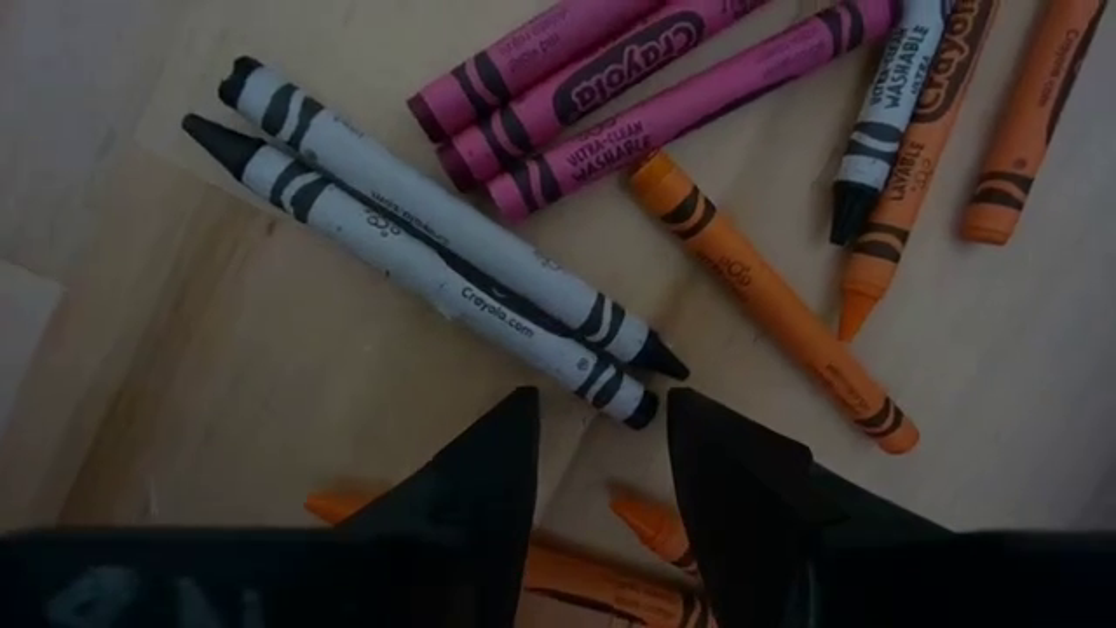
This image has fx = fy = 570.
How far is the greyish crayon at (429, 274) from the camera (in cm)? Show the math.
True size ≈ 9.3 cm
Edges: (187, 118), (652, 417)
Apparent size = √((652 - 187)² + (417 - 118)²) = 553 px
Depth = focal length × true size / apparent size = 570 × 9.3 / 553 = 9.6 cm
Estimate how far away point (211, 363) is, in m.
0.096
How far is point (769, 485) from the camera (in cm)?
6.8
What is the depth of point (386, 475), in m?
0.105
